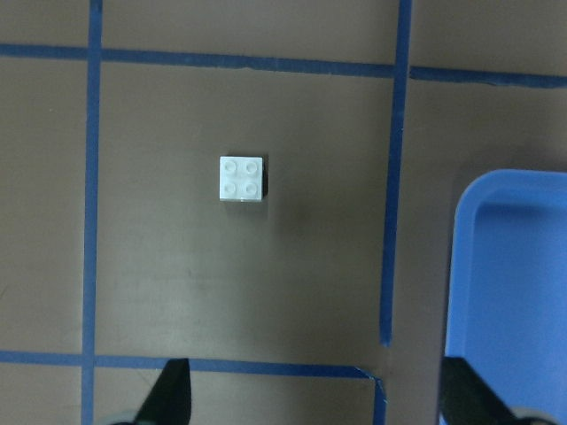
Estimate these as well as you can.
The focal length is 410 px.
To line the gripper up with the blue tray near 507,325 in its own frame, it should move 16.7 cm to the right and 5.3 cm down.
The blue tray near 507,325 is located 24.4 cm from the end effector's fingertips.
